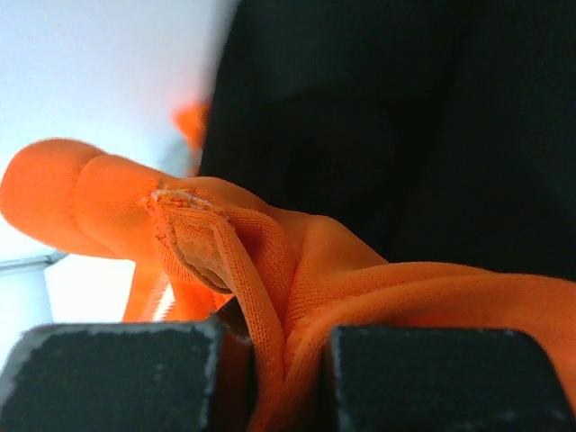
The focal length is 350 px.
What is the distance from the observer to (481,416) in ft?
0.095

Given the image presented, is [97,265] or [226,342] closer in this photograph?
[226,342]

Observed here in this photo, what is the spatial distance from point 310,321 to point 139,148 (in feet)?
1.271

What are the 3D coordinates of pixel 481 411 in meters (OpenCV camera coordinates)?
(0.016, 0.016, 0.029)

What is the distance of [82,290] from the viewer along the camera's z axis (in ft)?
2.507

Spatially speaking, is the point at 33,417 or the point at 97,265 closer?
the point at 33,417

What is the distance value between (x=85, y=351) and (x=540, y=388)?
0.136 ft

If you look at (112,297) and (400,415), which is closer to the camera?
(400,415)

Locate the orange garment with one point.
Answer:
[225, 261]

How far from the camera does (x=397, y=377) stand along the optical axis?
0.031 meters

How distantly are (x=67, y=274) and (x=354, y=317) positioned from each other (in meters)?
0.914

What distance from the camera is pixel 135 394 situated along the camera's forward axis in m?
0.030

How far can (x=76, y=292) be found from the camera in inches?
30.96

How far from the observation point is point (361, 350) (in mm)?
32

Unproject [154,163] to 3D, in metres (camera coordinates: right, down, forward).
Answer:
(-0.179, -0.072, 0.456)

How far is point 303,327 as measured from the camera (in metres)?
0.074

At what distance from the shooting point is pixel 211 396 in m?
0.030

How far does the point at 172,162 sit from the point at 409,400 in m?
0.478
